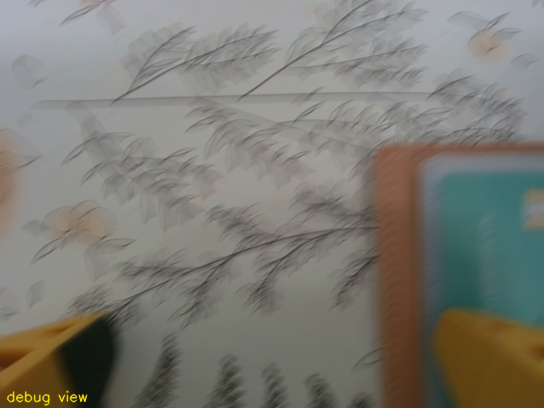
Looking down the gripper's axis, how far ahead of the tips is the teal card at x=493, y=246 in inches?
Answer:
0.5
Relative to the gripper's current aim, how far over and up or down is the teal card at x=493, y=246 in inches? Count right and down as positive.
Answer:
2.5, -0.8
